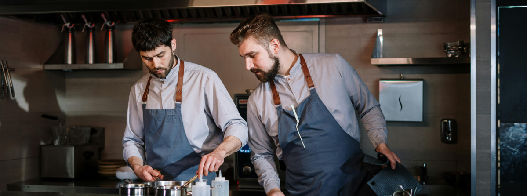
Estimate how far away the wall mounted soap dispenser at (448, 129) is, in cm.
303.7
